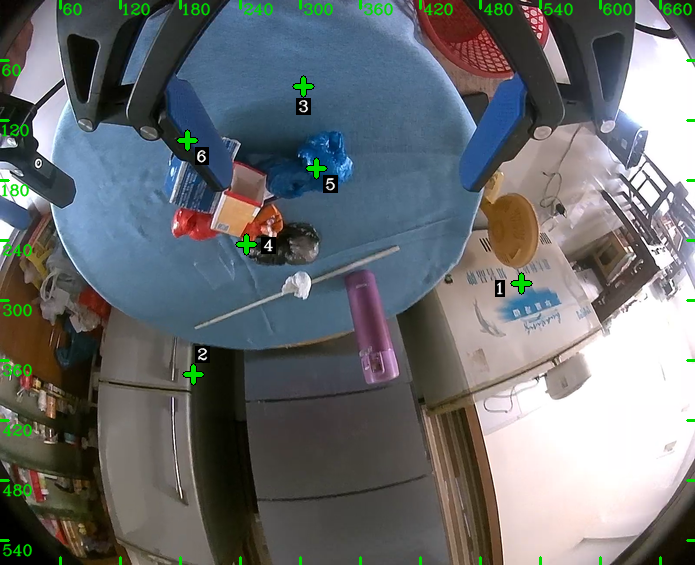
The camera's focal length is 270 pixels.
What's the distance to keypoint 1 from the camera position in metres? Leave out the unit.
1.181
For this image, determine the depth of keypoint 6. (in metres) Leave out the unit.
0.068
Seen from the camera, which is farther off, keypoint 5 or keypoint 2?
keypoint 2
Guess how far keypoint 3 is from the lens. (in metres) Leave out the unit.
0.247
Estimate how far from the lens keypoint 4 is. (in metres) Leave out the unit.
0.384
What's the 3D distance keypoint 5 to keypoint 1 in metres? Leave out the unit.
1.313
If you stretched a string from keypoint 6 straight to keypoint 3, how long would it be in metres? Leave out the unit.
0.240
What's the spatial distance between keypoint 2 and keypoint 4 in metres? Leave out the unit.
0.820
